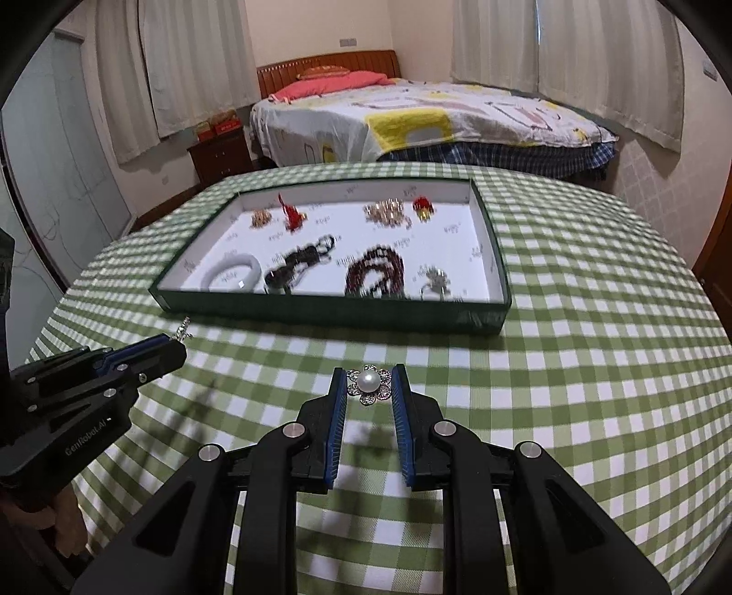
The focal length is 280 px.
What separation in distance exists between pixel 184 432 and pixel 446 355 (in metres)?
0.199

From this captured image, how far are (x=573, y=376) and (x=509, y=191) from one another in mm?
326

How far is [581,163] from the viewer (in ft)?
2.802

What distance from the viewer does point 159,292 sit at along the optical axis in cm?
22.2

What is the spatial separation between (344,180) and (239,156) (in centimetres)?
203.0

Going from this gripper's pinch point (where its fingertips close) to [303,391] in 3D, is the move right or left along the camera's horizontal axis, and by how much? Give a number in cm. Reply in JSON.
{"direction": "left", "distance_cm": 4.5}

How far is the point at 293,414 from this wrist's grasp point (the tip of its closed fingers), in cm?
7.1

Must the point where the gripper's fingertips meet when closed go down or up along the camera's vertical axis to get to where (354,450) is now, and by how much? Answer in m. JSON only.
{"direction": "down", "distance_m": 0.047}

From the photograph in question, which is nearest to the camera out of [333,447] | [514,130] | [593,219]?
[333,447]

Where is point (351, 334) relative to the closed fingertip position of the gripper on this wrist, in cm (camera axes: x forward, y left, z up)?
(7.7, 1.5, 1.5)

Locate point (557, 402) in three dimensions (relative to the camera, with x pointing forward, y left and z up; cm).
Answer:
(14.7, -12.4, -6.4)

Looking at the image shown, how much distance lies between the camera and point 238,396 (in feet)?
0.582

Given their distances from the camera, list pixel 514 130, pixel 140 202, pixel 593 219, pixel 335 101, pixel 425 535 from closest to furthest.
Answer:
1. pixel 425 535
2. pixel 593 219
3. pixel 514 130
4. pixel 335 101
5. pixel 140 202

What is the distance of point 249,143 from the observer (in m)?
2.006

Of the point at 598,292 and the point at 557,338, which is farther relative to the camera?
the point at 598,292

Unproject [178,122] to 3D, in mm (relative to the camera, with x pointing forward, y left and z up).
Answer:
(1491, 1548, 1483)

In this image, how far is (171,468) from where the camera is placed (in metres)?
0.136

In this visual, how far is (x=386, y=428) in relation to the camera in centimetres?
15.5

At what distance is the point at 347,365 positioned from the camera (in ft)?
0.618

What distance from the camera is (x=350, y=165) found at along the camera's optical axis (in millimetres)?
516

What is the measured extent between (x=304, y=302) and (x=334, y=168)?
426 mm

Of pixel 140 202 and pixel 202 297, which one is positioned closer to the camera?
pixel 202 297

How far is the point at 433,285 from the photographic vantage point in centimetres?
22.6

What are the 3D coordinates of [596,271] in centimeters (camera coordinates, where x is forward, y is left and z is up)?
(22.4, -24.0, 3.7)

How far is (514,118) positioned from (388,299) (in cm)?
92.3

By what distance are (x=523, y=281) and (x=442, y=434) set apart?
20.2 centimetres

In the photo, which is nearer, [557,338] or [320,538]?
[320,538]
